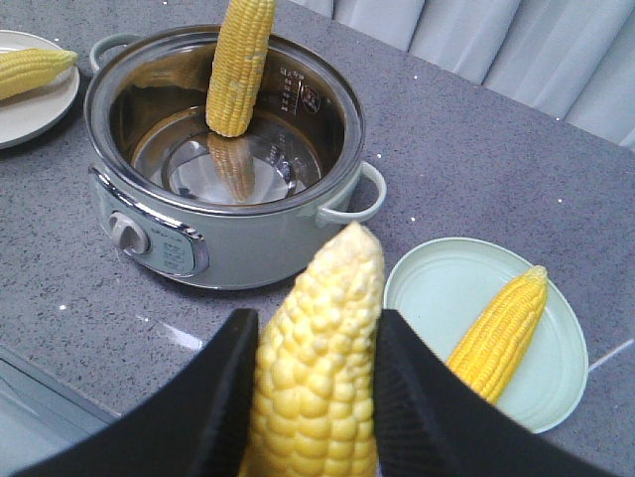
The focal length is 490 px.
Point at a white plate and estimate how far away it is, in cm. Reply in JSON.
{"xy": [27, 113], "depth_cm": 55.9}
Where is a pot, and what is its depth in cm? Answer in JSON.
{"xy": [205, 226], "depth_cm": 37.2}
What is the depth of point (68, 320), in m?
0.433
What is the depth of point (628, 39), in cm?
62.4
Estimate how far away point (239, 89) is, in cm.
47.4
